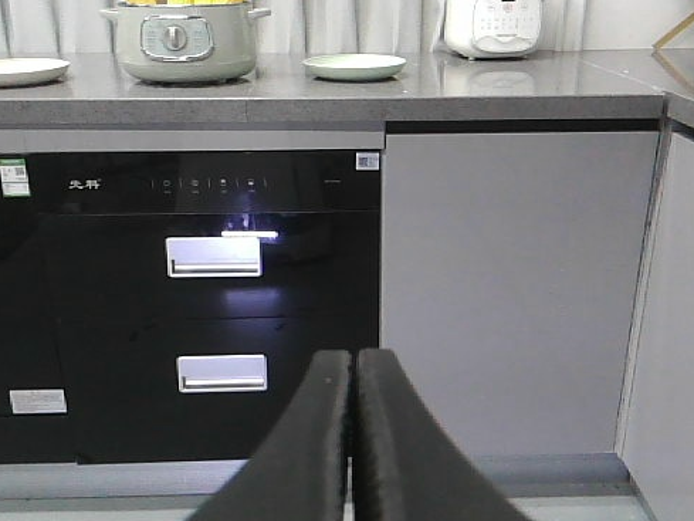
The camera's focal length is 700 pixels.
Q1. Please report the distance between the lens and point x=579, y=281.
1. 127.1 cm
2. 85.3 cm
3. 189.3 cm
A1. 1

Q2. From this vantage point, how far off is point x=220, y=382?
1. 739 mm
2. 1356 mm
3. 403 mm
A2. 2

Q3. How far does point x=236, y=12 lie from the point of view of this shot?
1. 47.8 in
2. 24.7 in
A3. 1

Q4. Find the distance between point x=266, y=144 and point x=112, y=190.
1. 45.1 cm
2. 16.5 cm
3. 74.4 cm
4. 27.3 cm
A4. 4

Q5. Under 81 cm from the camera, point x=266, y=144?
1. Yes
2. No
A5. 2

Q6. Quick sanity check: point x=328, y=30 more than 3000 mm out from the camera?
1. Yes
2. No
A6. 2

